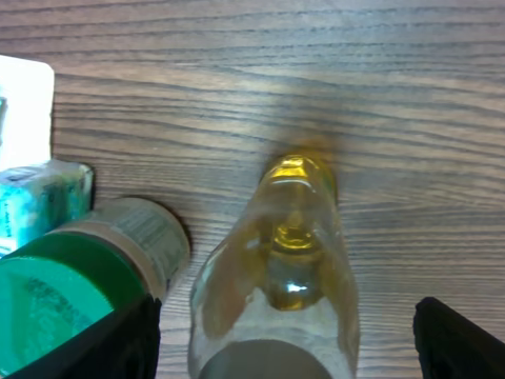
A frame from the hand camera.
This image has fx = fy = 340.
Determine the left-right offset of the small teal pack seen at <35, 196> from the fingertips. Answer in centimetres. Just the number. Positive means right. -12.7
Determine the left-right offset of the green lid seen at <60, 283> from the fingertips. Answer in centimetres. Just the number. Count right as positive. -9.1
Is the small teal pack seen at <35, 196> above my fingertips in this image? yes
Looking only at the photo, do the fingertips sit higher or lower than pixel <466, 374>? higher
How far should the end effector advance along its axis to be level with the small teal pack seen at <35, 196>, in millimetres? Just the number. 75
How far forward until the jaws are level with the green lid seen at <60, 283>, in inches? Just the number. 1.2
